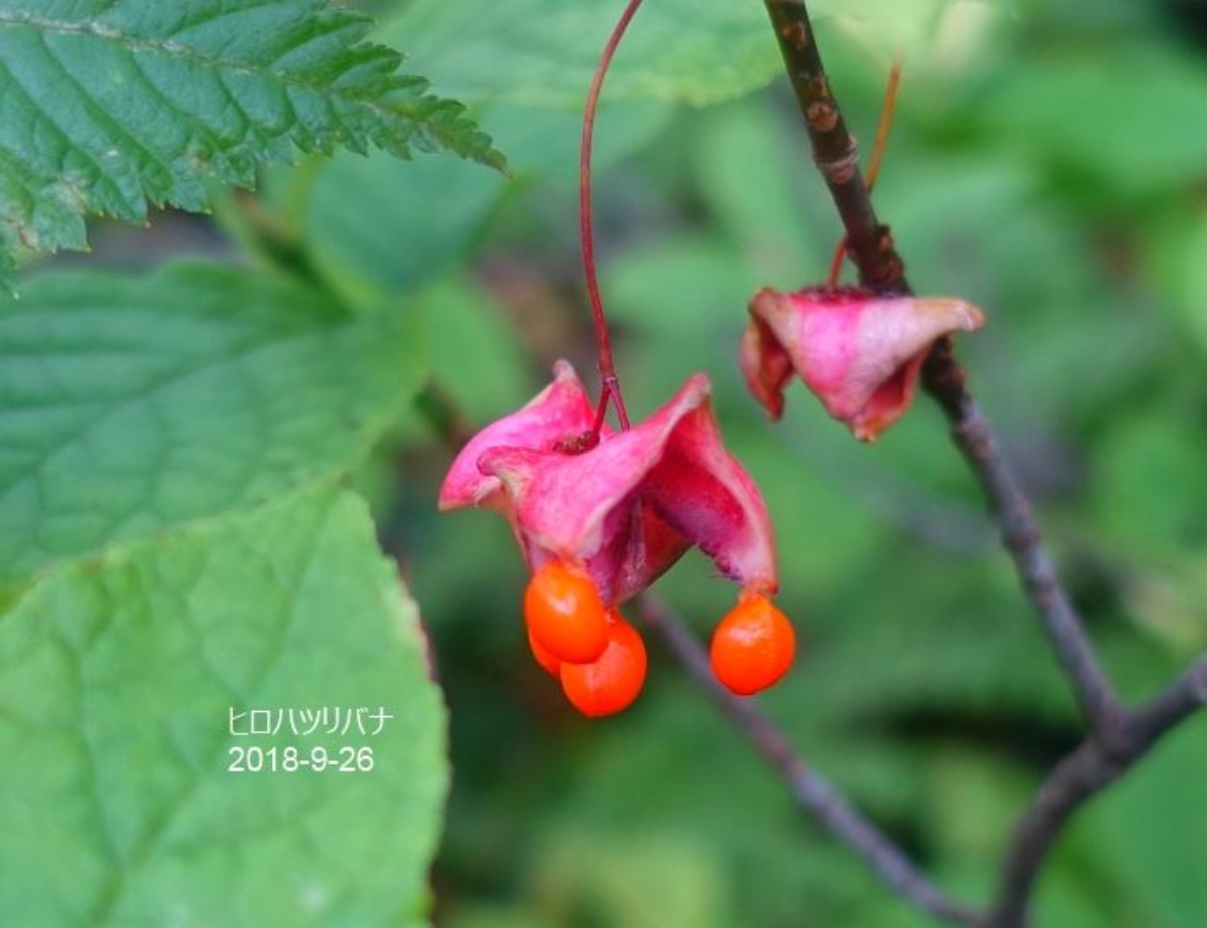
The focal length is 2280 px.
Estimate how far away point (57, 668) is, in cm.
12.0
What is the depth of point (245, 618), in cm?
12.3
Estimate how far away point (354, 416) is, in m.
0.161
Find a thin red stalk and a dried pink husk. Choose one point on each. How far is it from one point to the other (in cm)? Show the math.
Thin red stalk: pixel (873, 159), depth ≈ 15.1 cm
Dried pink husk: pixel (619, 490), depth ≈ 13.1 cm
Offset across the image ≈ 2.8 cm
Depth offset = 15.1 - 13.1 = 2.0 cm
Total distance = √(offset across the image² + depth offset²) = √(2.8² + 2.0²) = 3.4 cm
